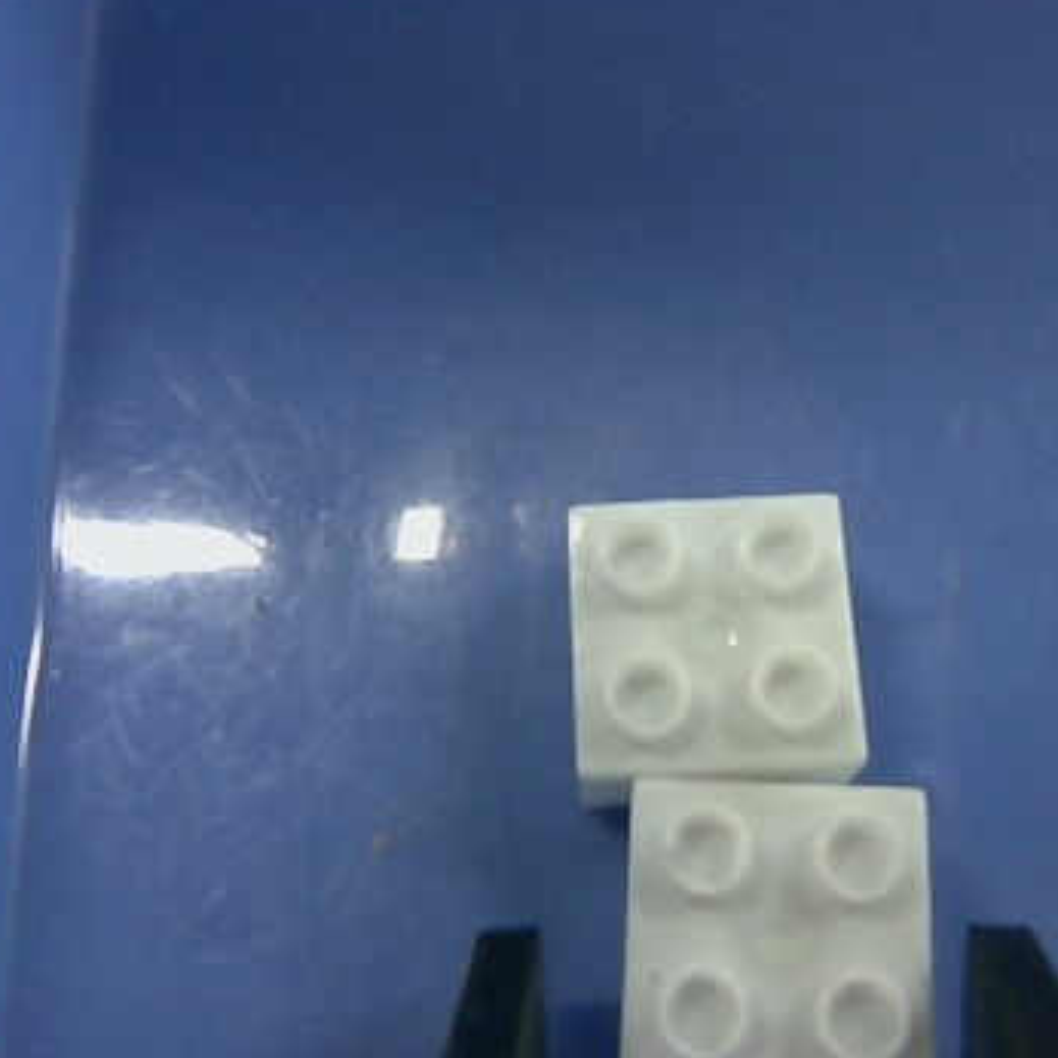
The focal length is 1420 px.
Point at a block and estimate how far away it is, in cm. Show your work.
Location: (781, 958)
Endpoints: (627, 937), (930, 948)
Span in the image = √((930 − 627)² + (948 − 937)²) = 303 px
Real span ≈ 3.1 cm
Distance = focal length × real span / span in the image = 1420 × 3.1 / 303 = 14.5 cm
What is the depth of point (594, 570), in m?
0.164
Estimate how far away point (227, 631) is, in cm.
18.1
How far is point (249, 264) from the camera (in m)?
0.202
